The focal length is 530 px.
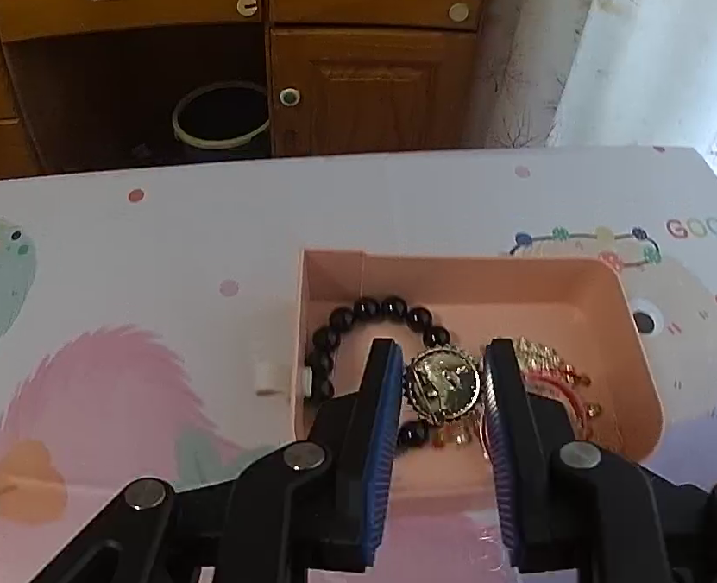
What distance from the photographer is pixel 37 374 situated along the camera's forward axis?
0.920 feet

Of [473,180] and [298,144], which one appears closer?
[473,180]

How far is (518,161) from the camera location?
402 mm

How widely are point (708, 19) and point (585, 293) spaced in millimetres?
318

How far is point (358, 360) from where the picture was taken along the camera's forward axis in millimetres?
296

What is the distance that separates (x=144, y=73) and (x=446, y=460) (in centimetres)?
118.1

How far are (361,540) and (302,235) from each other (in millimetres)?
289

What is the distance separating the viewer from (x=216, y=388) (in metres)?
0.286

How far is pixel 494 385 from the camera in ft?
0.339

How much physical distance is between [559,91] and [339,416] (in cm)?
56.4

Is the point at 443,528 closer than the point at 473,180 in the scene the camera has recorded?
Yes

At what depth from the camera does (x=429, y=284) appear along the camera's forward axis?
11.93 inches

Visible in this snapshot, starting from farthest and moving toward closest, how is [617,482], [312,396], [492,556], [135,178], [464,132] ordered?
[464,132] > [135,178] > [312,396] > [492,556] > [617,482]

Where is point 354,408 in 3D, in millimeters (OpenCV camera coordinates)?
(-1, 23, 101)

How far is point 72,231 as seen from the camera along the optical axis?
34.4cm

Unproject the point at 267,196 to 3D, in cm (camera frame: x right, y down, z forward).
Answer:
(-6.6, -6.6, 37.1)

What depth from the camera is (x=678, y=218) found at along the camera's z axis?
0.372 metres
